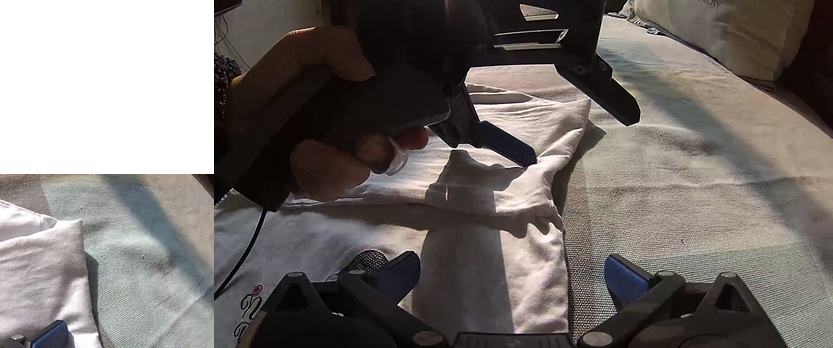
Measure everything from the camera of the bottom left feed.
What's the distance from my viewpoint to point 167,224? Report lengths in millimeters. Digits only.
290
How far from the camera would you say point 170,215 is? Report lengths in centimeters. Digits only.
30.4
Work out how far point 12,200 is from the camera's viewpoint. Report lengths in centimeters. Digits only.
18.3
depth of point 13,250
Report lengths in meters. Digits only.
0.161
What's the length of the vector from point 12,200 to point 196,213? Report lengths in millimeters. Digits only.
284
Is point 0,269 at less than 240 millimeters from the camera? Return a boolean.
true
